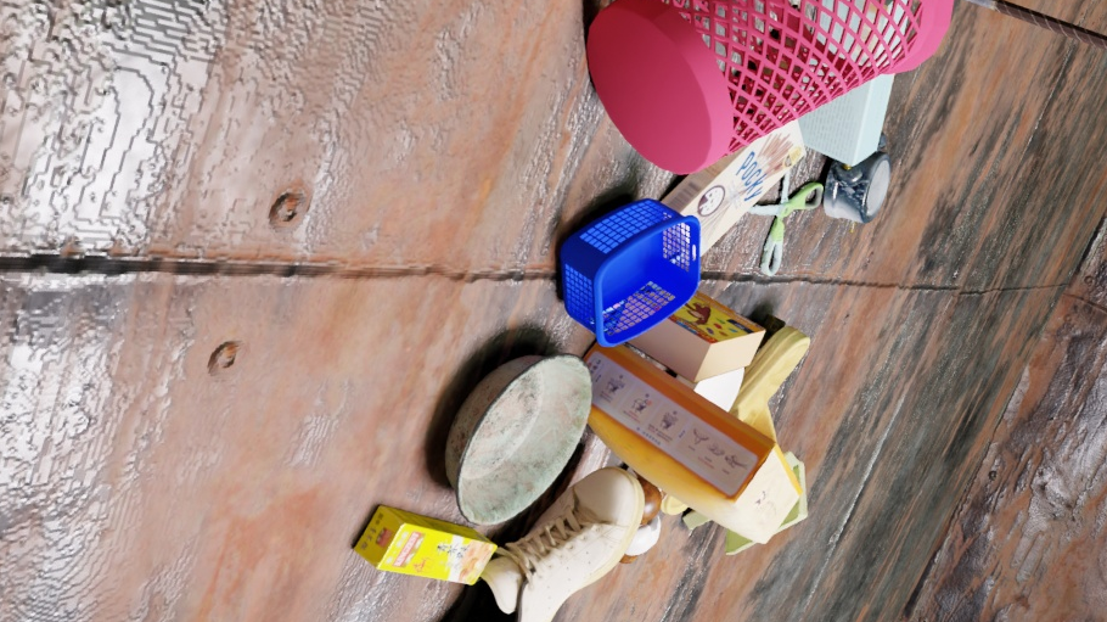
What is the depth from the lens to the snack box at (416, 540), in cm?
89.6
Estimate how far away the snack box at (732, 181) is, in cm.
101.1
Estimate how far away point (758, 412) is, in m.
1.234
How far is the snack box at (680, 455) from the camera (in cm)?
100.6
